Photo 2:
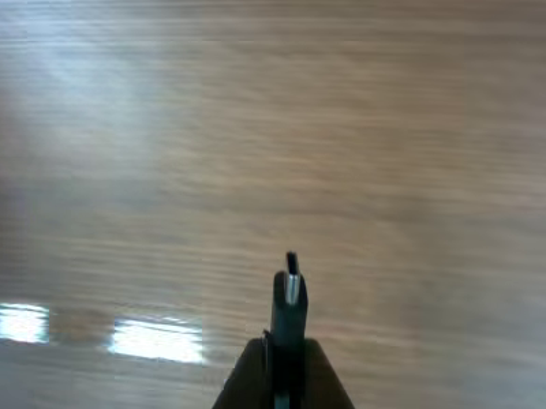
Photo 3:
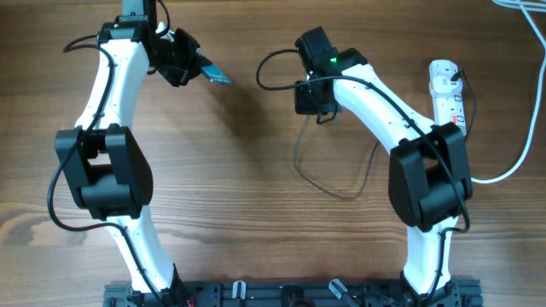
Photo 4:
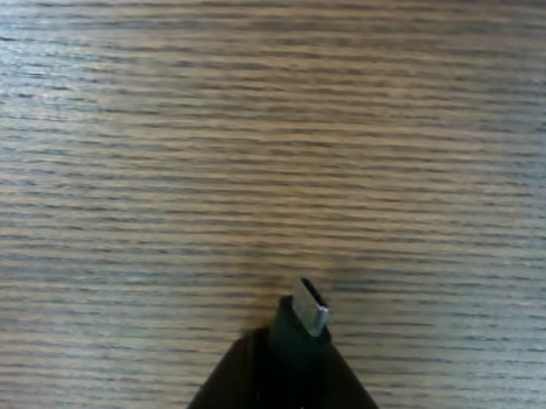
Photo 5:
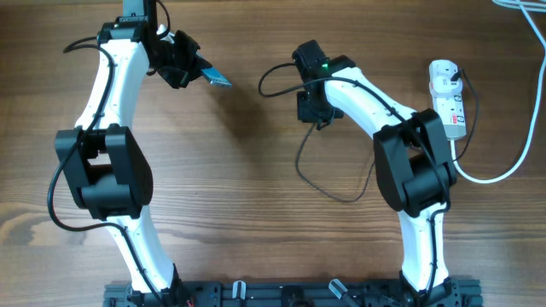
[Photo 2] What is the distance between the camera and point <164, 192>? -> That's 14.7 centimeters.
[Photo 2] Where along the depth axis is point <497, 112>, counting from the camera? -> 12.6 centimeters.
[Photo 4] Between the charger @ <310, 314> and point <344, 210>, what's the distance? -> About 2.1 centimeters apart.
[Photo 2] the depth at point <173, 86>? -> Point <173, 86> sits about 13.8 centimeters away.
